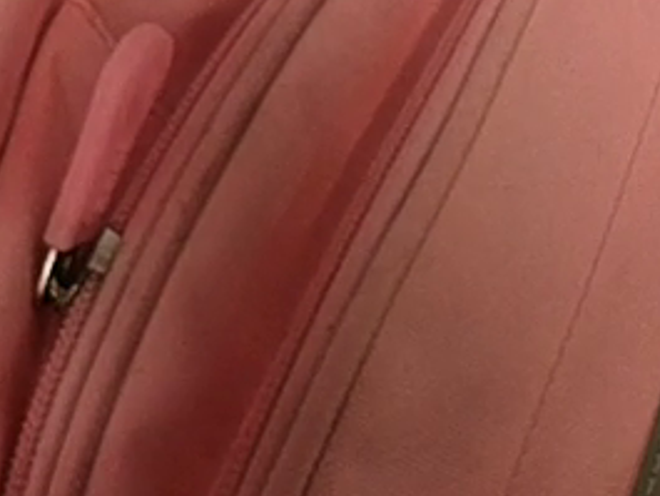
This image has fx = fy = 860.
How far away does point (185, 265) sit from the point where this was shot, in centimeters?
10.9 centimeters
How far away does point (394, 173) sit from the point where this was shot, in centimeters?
11.8 centimeters
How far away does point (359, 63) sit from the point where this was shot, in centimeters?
12.4 centimeters
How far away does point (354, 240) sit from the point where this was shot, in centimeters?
11.3 centimeters
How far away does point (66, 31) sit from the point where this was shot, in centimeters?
12.1 centimeters
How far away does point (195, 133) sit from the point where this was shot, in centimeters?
11.6 centimeters
